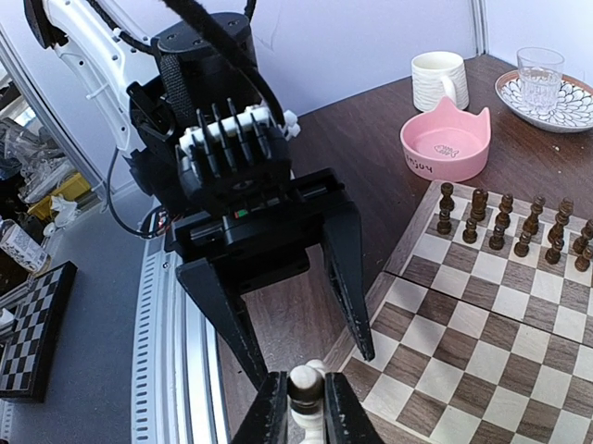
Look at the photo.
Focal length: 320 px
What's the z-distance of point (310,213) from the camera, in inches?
6 in
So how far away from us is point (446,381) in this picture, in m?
0.21 m
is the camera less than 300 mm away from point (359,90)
no
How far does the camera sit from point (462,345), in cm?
22 cm
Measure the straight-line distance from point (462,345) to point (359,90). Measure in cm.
60 cm
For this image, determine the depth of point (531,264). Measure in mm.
240 mm
